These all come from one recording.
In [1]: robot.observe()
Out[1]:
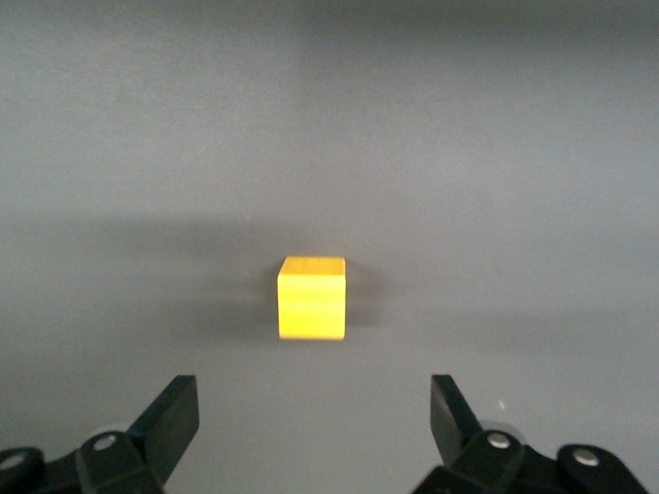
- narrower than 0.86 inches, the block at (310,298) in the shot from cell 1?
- No
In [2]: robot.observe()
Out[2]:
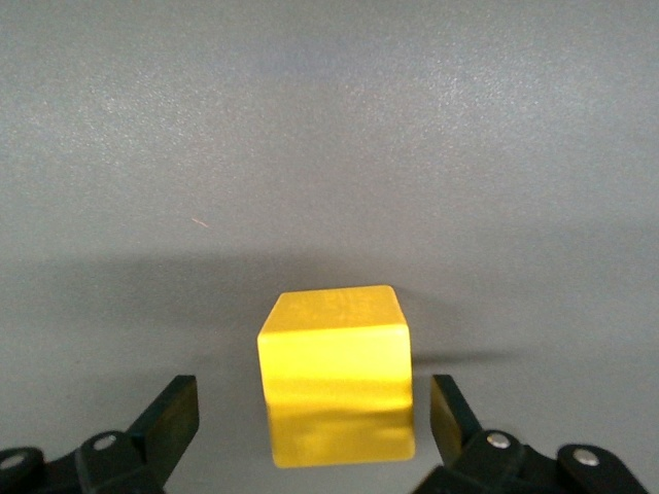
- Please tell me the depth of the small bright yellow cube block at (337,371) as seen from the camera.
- 4.9 inches
